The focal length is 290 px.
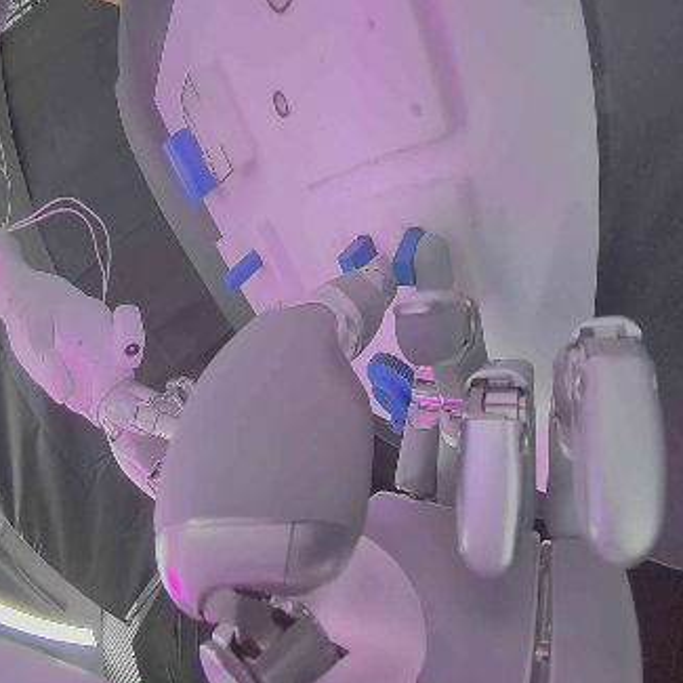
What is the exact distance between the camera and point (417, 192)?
0.384 feet

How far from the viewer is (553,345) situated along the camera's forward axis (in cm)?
10.8

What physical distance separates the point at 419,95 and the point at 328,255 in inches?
4.58

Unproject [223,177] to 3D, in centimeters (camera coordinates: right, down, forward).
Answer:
(-9.8, -10.4, 21.1)

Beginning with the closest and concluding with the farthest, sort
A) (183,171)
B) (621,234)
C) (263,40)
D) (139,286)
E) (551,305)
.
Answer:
(621,234), (551,305), (263,40), (183,171), (139,286)

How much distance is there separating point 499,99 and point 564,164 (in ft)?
0.095

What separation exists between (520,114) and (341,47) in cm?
7.7

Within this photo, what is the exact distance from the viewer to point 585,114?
0.056 m

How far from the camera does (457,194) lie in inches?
4.08

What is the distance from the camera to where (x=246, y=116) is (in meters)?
0.179

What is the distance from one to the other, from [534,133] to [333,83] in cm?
8.9

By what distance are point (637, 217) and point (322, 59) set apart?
140 millimetres

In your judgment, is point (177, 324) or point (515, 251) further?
point (177, 324)

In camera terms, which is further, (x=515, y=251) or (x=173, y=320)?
(x=173, y=320)

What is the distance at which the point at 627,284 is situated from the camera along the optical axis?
0.238 ft

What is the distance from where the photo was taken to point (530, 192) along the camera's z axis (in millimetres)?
84

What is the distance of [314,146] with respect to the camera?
5.60 inches

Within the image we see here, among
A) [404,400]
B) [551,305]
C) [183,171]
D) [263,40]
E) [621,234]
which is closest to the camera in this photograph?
[621,234]

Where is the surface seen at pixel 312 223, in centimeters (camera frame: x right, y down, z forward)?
(-2.1, -6.5, 19.3)

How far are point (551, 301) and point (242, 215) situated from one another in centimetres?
27.2

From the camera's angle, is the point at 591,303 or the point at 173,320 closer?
the point at 591,303

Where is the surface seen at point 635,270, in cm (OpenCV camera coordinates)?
(10.8, -2.1, 6.8)

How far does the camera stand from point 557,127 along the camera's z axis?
0.214ft
